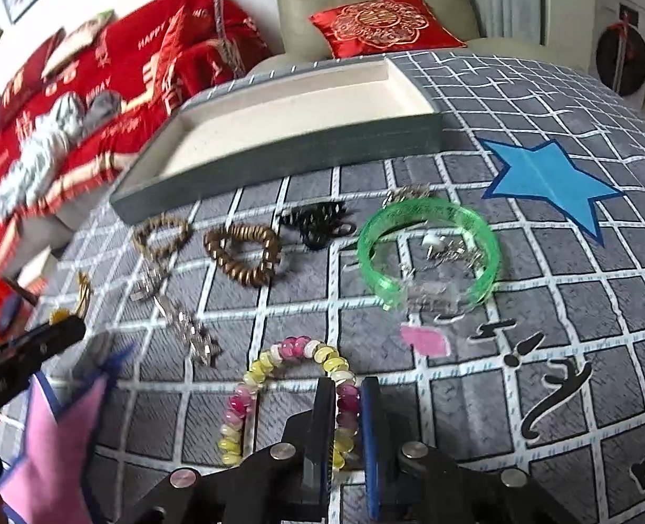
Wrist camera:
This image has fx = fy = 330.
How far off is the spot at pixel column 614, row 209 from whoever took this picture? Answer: 164 millimeters.
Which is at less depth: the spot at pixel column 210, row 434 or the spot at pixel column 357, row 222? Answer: The spot at pixel column 210, row 434.
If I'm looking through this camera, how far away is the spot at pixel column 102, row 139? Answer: 985 millimeters.
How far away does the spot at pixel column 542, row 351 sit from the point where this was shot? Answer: 118 millimeters.
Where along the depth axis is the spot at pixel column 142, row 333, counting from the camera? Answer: 181 millimeters.
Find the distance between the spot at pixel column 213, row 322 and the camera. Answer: 173 millimeters.
